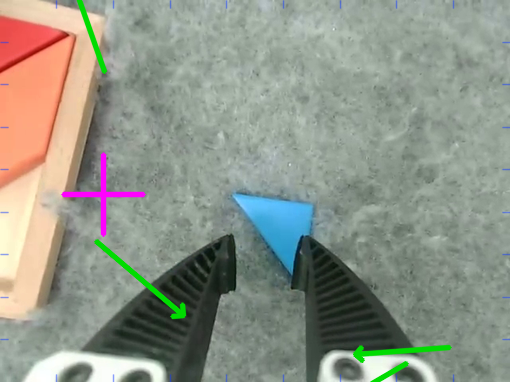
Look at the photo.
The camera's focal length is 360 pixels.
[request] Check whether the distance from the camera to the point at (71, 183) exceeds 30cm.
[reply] No.
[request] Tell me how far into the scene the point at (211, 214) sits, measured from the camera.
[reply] Close to 15.3cm.
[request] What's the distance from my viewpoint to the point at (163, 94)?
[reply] It's about 15.3cm away.
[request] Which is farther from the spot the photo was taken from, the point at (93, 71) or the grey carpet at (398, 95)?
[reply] The grey carpet at (398, 95) is deeper.
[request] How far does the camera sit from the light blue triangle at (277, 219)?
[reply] 14.9cm from the camera.
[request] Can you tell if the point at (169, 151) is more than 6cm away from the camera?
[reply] Yes.
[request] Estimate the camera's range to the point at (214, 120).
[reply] I'd say 15.6cm.
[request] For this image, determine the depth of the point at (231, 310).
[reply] I'd say 15.0cm.
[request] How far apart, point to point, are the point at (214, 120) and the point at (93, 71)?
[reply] It comes to 5.1cm.
